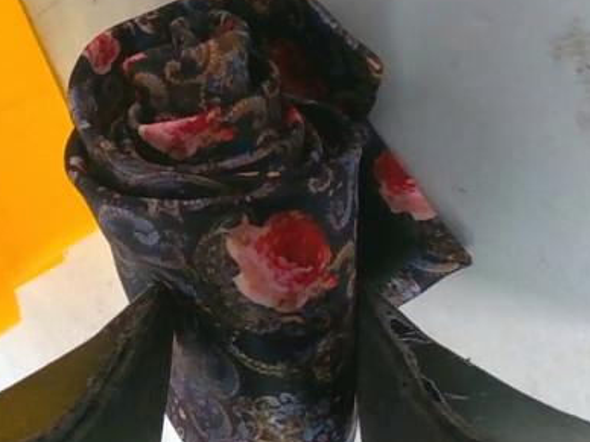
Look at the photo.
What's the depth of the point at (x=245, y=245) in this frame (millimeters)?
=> 113
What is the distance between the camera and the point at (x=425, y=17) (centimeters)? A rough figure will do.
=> 13
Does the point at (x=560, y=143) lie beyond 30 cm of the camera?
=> no
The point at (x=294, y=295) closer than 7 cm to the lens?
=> no
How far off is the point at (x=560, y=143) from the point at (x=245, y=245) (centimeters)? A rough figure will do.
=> 6
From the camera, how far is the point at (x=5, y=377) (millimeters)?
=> 418
